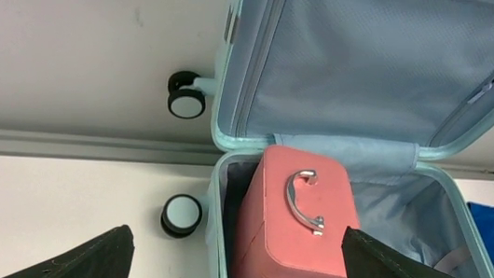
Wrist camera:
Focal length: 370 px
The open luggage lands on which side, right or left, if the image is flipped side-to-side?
Left.
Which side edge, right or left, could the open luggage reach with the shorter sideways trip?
Right.
